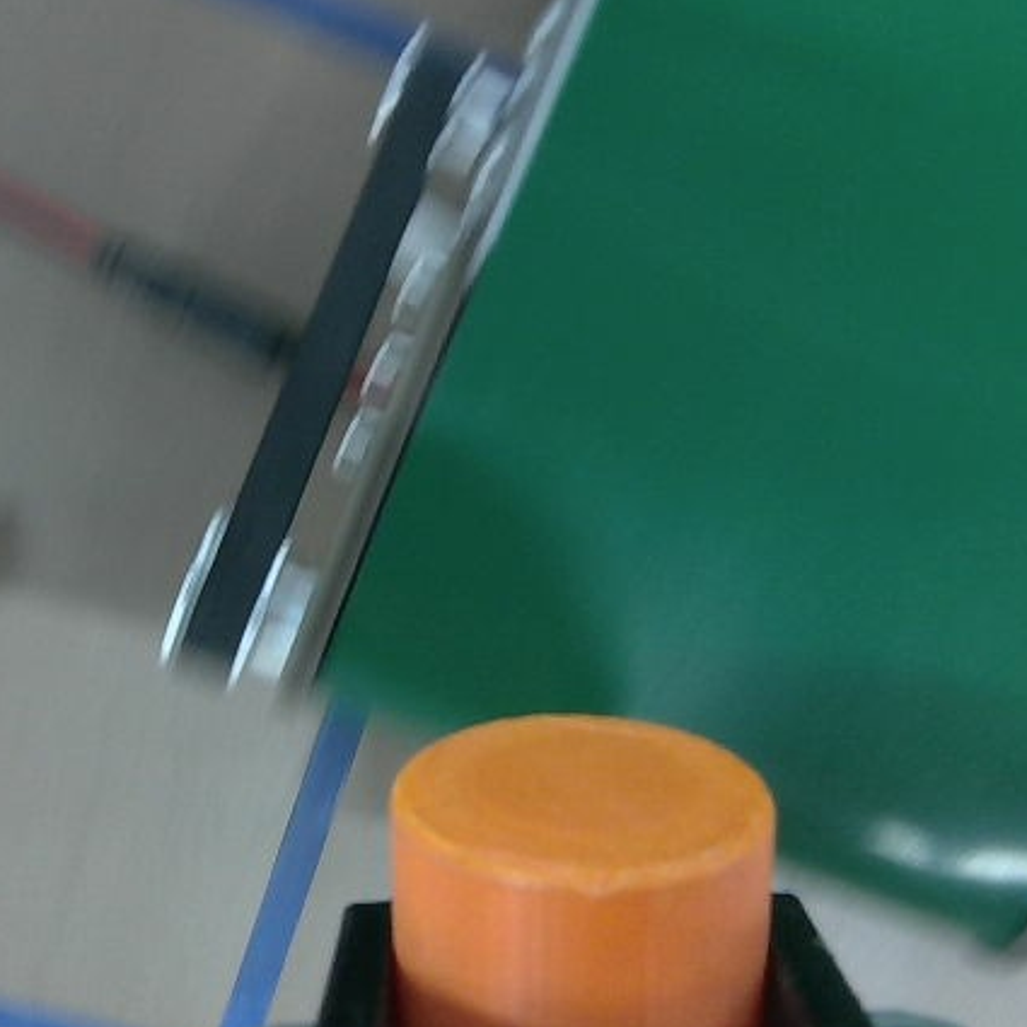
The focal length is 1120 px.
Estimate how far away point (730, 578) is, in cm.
20.5
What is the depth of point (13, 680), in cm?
26.3
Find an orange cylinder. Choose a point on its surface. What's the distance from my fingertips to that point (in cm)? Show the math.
Where the fingertips would meet: at (567, 962), depth ≈ 16.0 cm
Orange cylinder: at (583, 859), depth ≈ 11.9 cm
Ahead = object depth - fingertip depth = 11.9 - 16.0 = -4.1 cm
Right of the fingertips ≈ -0.1 cm
Down from the fingertips ≈ -2.6 cm
Distance = √(ahead² + right² + down²) = √((-4.1)² + (-0.1)² + (-2.6)²) = 4.9 cm
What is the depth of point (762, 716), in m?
0.208
